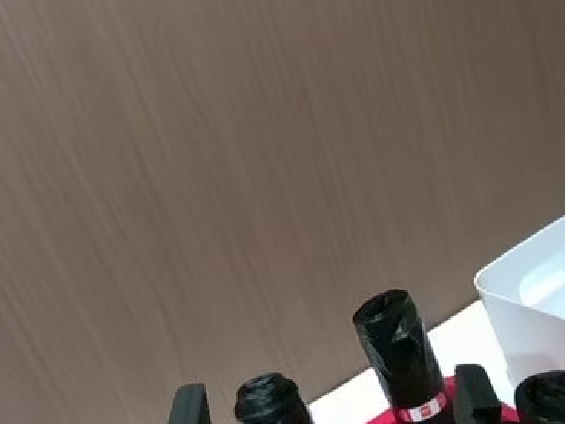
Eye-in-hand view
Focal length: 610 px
Pixel column 504, row 386 — depth? Use a full sentence.
The picture puts pixel column 504, row 386 at a depth of 53.9 centimeters.
Where along the depth axis is pixel column 63, row 108, counting from the camera? Tell me briefly.
The camera depth at pixel column 63, row 108 is 48.4 centimeters.
Distance of pixel column 63, row 108 relative to pixel column 26, row 232? Use a full sentence.
The Euclidean distance from pixel column 26, row 232 to pixel column 63, row 108 measures 10.3 centimeters.
